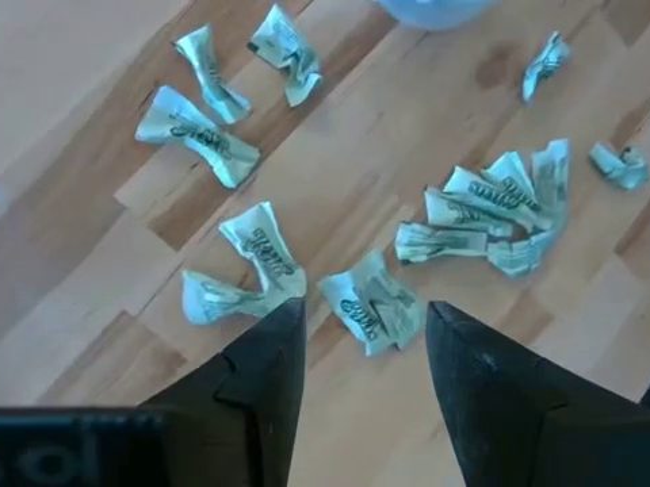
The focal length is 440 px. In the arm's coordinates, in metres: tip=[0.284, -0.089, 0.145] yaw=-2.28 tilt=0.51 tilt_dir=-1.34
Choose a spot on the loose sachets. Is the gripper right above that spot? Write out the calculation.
Loose sachets: at (369, 305)
Spot straight below the gripper: (271, 295)
Gap right in the image ~ 0.056 m
Gap up in the image ~ -0.006 m
Image right, in the arm's axes = (cos(yaw), sin(yaw)) = (cos(-2.28), sin(-2.28)) = (-0.651, -0.759)
Image up, in the arm's axes = (-sin(yaw), cos(yaw)) = (0.759, -0.651)
Move = gap right * image right + gap up * image up = 0.056 * (-0.651, -0.759) + (-0.006) * (0.759, -0.651) = (-0.041, -0.039) m
New position = tip + move = (0.284, -0.089) + (-0.041, -0.039) = (0.243, -0.128) m
Length of the move = sqrt((-0.041)**2 + (-0.039)**2) = 0.057 m
Lined up (within 0.02 m)? 0.057 >= 0.02, so no
